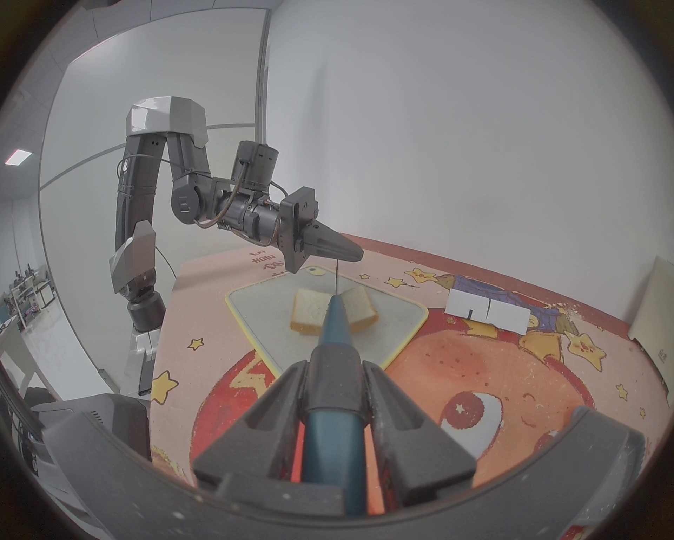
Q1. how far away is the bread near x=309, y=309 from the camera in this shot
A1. roughly 21.4 cm

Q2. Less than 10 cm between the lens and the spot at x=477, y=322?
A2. nope

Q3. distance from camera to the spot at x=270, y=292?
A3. roughly 28.5 cm

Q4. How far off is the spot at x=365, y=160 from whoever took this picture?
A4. roughly 57.3 cm

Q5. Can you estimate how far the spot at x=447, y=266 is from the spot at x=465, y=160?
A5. roughly 26.5 cm

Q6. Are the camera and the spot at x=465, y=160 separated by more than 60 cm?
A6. nope

